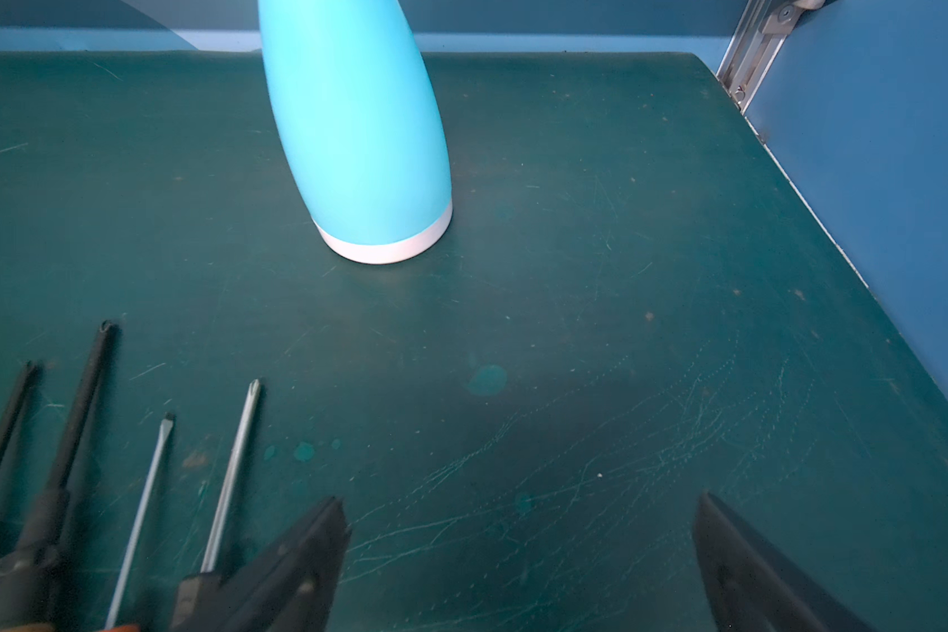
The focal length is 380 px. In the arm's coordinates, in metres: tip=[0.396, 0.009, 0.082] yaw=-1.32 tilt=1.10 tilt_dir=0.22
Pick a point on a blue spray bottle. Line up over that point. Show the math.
Blue spray bottle: pixel (359, 139)
Where the gripper would land: (501, 563)
Gap right in the image ~ -0.070 m
Gap up in the image ~ 0.148 m
Image right, in the arm's axes = (cos(yaw), sin(yaw)) = (cos(-1.32), sin(-1.32)) = (0.248, -0.969)
Image up, in the arm's axes = (-sin(yaw), cos(yaw)) = (0.969, 0.248)
Move = gap right * image right + gap up * image up = -0.070 * (0.248, -0.969) + 0.148 * (0.969, 0.248) = (0.126, 0.105) m
Goal = tip + move = (0.396, 0.009) + (0.126, 0.105) = (0.522, 0.114) m
Distance to move = sqrt(0.126**2 + 0.105**2) = 0.164 m
Already lined up (within 0.02 m)? 0.164 >= 0.02, so no
